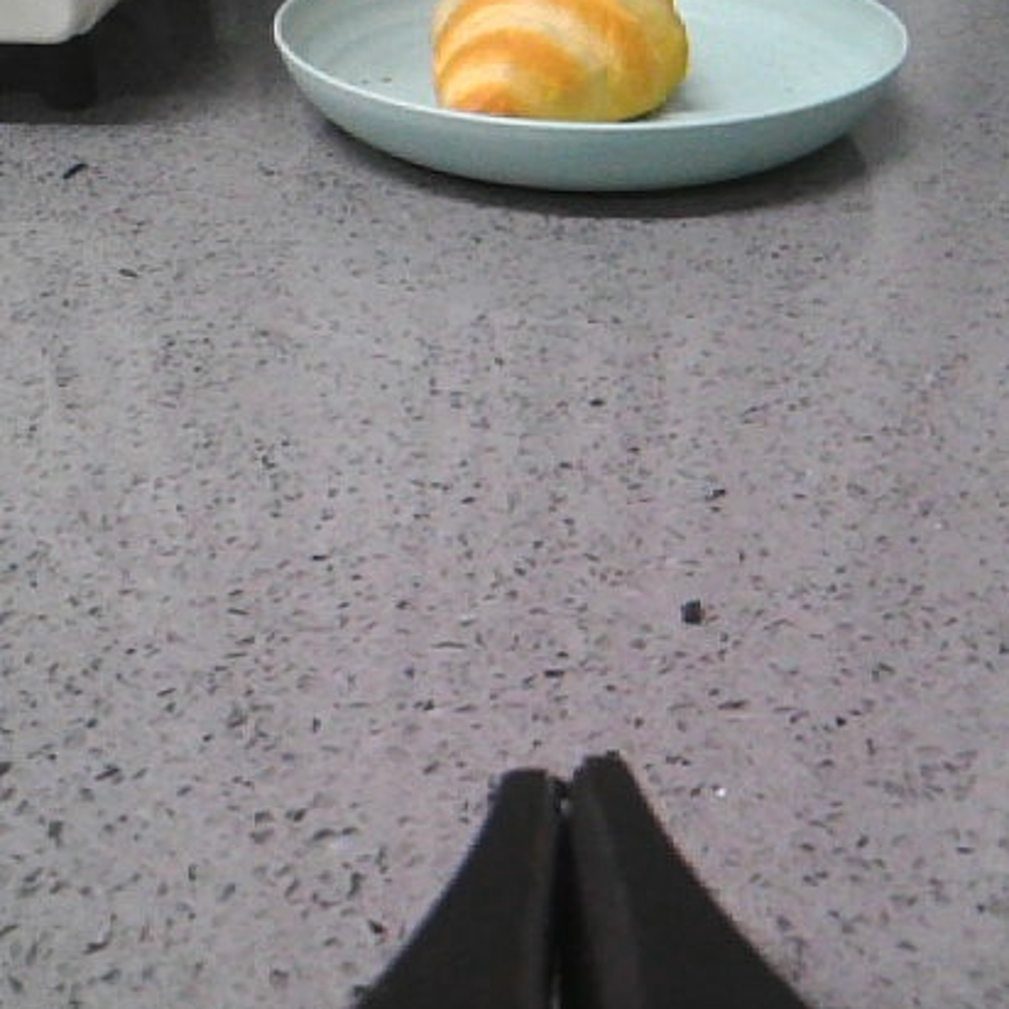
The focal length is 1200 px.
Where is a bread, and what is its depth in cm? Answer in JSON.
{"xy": [532, 40], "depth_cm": 35.0}
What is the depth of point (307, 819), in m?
0.170
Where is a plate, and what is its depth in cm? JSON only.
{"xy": [794, 52], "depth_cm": 43.5}
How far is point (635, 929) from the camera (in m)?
0.083
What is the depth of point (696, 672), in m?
0.195
